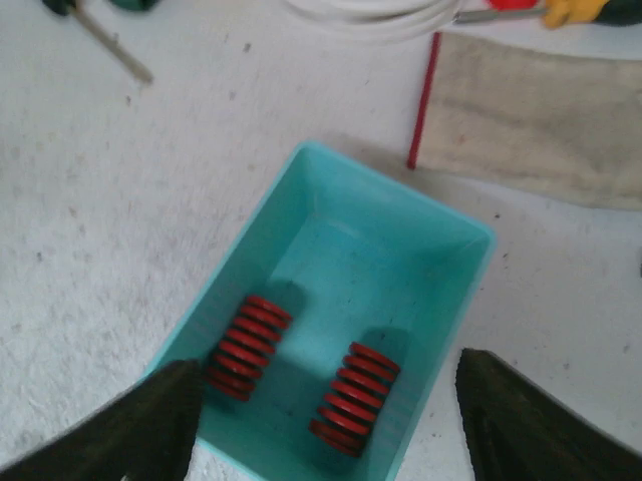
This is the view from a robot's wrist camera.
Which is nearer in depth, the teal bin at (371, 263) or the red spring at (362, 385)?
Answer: the red spring
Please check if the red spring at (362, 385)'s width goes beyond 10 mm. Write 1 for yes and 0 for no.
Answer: 1
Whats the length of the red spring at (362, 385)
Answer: 51 mm
